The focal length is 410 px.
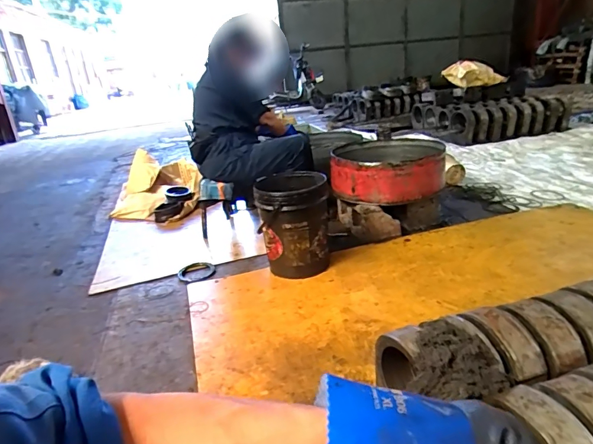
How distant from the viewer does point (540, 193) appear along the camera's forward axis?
2573mm

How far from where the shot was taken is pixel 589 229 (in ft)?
6.29

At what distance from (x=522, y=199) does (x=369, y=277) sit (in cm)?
137.1

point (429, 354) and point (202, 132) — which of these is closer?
point (429, 354)

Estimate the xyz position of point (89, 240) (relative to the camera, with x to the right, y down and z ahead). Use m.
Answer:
(-1.292, 0.112, 2.558)

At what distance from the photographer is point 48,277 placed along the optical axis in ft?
6.87

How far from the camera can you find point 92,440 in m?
0.30

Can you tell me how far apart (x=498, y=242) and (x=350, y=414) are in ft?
5.90

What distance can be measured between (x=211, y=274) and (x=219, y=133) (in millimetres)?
755

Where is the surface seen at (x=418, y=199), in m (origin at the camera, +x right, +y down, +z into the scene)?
(0.576, -0.108, 1.939)

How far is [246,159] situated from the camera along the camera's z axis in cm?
212.5

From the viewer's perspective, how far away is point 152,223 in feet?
8.98

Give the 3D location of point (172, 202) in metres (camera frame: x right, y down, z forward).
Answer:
(-0.868, -0.135, 2.864)

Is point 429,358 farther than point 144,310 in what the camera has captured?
No

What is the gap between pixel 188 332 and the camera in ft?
4.84

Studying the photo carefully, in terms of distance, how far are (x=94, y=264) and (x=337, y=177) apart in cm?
138.6

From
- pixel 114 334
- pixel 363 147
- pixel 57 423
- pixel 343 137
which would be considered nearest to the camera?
pixel 57 423

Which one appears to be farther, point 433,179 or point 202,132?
point 202,132

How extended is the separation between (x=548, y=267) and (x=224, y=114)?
5.415ft

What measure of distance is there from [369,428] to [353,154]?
2256 mm

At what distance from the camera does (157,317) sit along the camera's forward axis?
1582 millimetres

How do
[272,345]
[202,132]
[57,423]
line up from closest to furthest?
[57,423], [272,345], [202,132]

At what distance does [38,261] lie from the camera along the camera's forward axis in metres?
2.36
